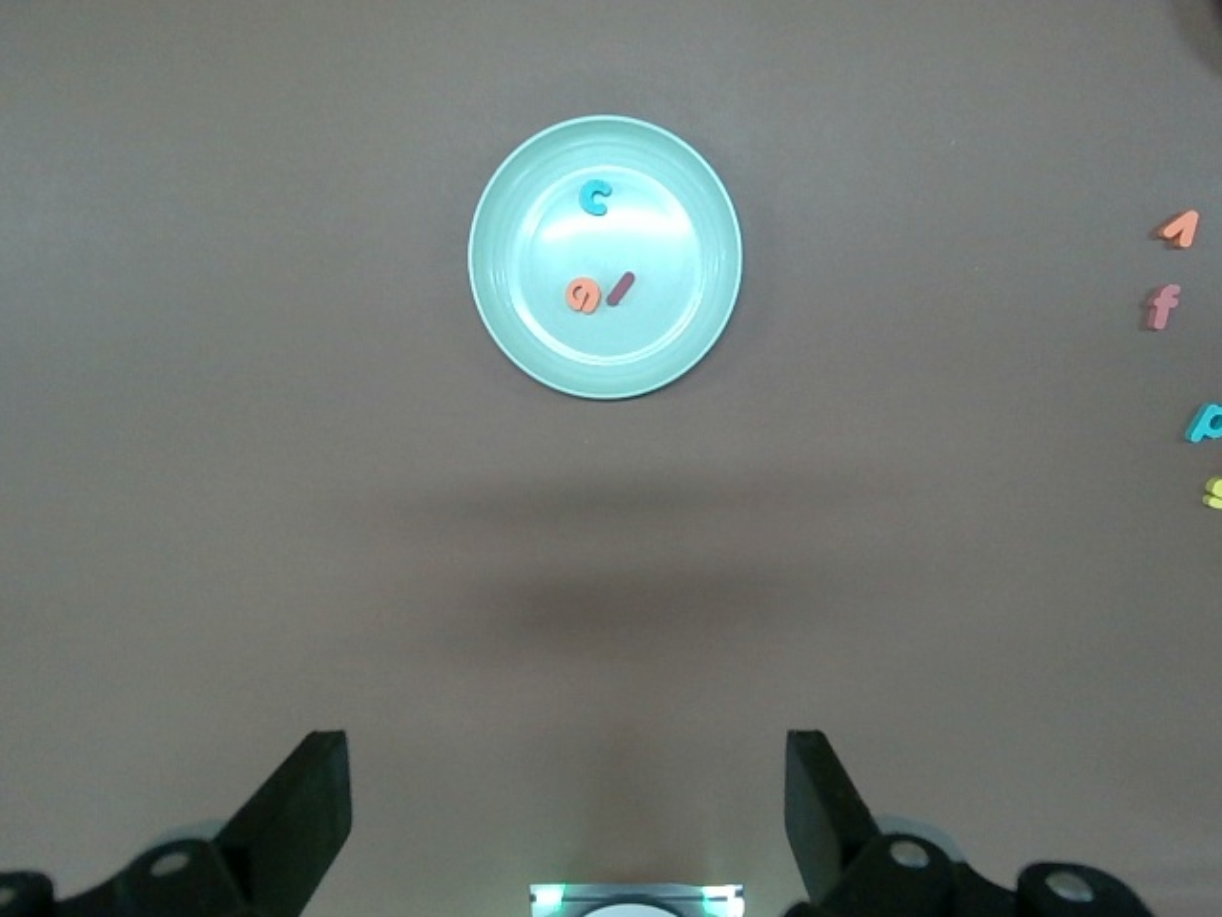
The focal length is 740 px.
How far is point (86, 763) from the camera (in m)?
0.653
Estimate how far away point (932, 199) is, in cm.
54.1
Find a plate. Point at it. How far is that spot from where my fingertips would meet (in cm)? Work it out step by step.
Where the fingertips would meet: pixel (570, 746), depth: about 16.4 cm
Plate: pixel (604, 209), depth: about 54.2 cm
Forward = object depth - fingertip depth = 54.2 - 16.4 = 37.8 cm
Right of the fingertips: about 0.1 cm
Down from the fingertips: about -25.1 cm
Distance = sqrt(forward^2 + right^2 + down^2) = sqrt(37.8^2 + 0.1^2 + (-25.1)^2) = 45.4 cm
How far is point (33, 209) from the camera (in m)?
0.557
